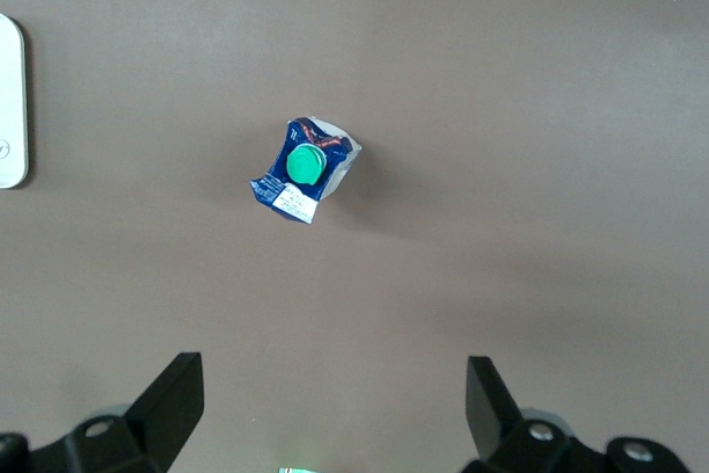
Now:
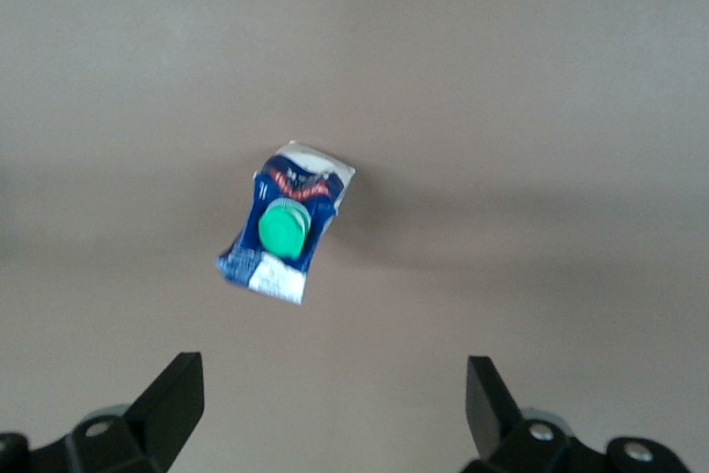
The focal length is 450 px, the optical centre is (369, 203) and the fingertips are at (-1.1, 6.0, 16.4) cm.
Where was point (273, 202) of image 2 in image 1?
[300, 144]
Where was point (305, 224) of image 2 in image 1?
[322, 162]
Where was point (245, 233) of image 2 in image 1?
[275, 165]
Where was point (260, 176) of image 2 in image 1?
[292, 124]
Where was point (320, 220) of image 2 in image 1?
[333, 163]
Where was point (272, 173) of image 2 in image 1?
[301, 124]
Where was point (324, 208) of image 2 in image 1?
[338, 154]
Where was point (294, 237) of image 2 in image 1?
[313, 169]
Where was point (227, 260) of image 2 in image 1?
[259, 183]
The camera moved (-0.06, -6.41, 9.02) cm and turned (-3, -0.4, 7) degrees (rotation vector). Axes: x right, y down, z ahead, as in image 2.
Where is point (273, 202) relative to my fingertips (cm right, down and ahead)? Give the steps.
Same point in image 1: (300, 144)
Lens distortion: small
Corrected for the turn = (300, 144) rotated by (3, 0.4, -7) degrees = (295, 129)
Shift in y = 129 − 202 = -73 px
Pixels from centre = 129 − 203 = -74 px
Depth = (focal length × move down − pixels from centre × move ahead) ÷ shift = (450 × (-6.41) − (-74) × 9.02) ÷ (-73) = (-2884.5 − (-667.48)) ÷ (-73) = -2217.02 ÷ (-73) = 30.4 cm
Right of the camera = (x − centre x) × depth ÷ focal length = (273 − 369) × 30.4 ÷ 450 = -6.5 cm
Down from the camera = (y − centre y) × depth ÷ focal length = (202 − 203) × 30.4 ÷ 450 = -0.1 cm
From the fingertips = (right, down, depth) − fingertips = (-6.5, -0.1, 30.4) − (-1.1, 6.0, 16.4) = (-5.4, -6.1, 14.0) cm
Would the fingertips close on that exact spot? no
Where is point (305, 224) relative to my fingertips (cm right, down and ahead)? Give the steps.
Same point in image 1: (322, 162)
Lens distortion: small
Corrected for the turn = (322, 162) rotated by (3, 0.4, -7) degrees = (319, 144)
Shift in y = 144 − 224 = -80 px
Pixels from centre = 144 − 203 = -59 px
Depth = (focal length × move down − pixels from centre × move ahead) ÷ shift = (450 × (-6.41) − (-59) × 9.02) ÷ (-80) = (-2884.5 − (-532.18)) ÷ (-80) = -2352.32 ÷ (-80) = 29.4 cm
Right of the camera = (x − centre x) × depth ÷ focal length = (305 − 369) × 29.4 ÷ 450 = -4.2 cm
Down from the camera = (y − centre y) × depth ÷ focal length = (224 − 203) × 29.4 ÷ 450 = 1.4 cm
From the fingertips = (right, down, depth) − fingertips = (-4.2, 1.4, 29.4) − (-1.1, 6.0, 16.4) = (-3.1, -4.6, 13.0) cm
Would the fingertips close on that exact spot? no
